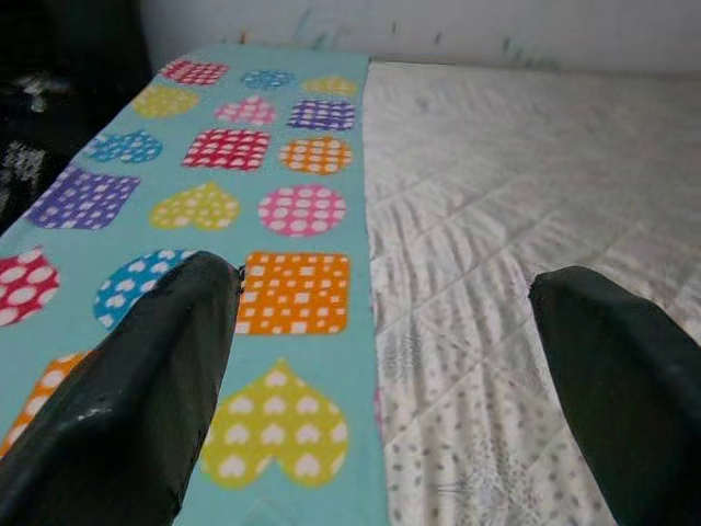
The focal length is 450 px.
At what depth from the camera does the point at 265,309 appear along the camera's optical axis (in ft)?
1.652

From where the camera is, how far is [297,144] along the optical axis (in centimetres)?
80.5

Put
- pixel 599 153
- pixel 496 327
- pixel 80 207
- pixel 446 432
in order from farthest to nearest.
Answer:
pixel 599 153
pixel 80 207
pixel 496 327
pixel 446 432

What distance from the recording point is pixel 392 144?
2.725 feet

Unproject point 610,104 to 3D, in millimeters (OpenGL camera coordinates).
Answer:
(603, 357, -1036)

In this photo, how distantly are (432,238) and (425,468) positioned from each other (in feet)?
1.055

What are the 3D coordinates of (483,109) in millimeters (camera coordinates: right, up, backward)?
(291, 327, -977)

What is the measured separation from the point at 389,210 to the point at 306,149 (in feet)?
0.734

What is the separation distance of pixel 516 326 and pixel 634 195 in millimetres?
403

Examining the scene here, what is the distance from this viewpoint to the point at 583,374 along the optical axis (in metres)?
0.083

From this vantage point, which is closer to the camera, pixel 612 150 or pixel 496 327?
pixel 496 327

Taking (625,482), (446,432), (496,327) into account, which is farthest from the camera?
(496,327)

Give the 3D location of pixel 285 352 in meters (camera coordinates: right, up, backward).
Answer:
(-0.067, -0.096, -0.459)

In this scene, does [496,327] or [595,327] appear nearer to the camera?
[595,327]

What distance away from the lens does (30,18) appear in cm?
85.6

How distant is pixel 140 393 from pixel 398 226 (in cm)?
59.0

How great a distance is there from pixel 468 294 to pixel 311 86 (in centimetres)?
68.0

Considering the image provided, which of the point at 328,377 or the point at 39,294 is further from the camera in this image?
the point at 39,294

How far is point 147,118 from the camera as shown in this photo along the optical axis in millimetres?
838

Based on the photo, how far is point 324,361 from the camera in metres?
0.452

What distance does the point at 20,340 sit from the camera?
1.498ft

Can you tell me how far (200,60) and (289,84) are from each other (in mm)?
248

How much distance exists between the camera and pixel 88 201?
0.646 metres
